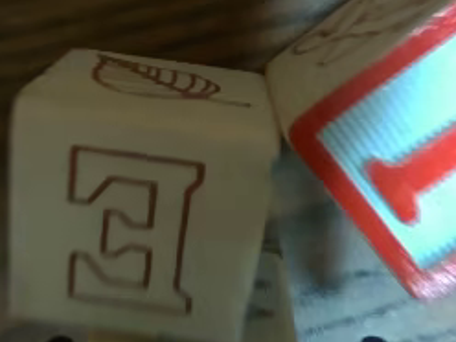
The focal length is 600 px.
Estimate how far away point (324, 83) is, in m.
0.068
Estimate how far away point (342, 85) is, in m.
0.064
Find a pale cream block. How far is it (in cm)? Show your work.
Location: (142, 133)
Edges: (11, 177), (266, 213)
Size in the image = sqrt((266 - 11)^2 + (213 - 177)^2) = 258 px
Physical size ≈ 3.0 cm
Depth = focal length * physical size / size in the image = 600 * 3.0 / 258 = 7.0 cm
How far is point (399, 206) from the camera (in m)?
0.069
